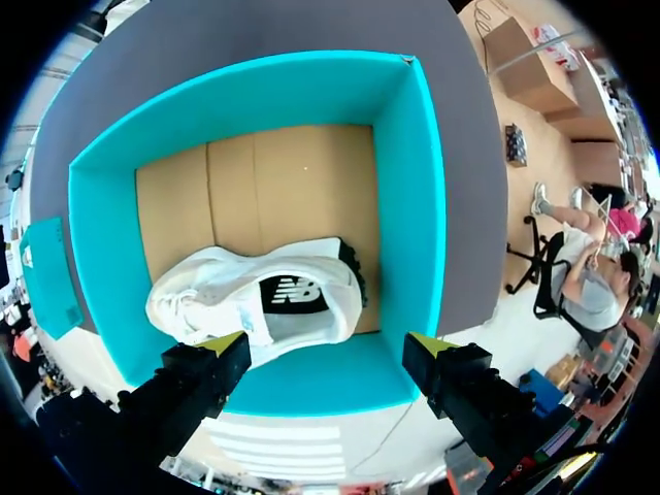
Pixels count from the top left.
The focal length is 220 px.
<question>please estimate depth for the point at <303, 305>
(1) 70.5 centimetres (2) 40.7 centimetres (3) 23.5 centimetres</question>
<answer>3</answer>
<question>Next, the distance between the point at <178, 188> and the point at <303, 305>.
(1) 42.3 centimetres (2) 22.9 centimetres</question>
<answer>2</answer>
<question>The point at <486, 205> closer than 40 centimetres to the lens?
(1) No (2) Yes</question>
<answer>2</answer>
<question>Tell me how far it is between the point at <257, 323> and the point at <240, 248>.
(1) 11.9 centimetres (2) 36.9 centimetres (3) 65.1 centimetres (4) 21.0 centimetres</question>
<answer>1</answer>
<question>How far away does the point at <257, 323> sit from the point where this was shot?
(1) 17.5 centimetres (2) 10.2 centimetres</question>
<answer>1</answer>
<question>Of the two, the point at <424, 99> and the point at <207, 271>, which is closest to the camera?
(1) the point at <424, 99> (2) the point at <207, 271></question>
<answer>1</answer>
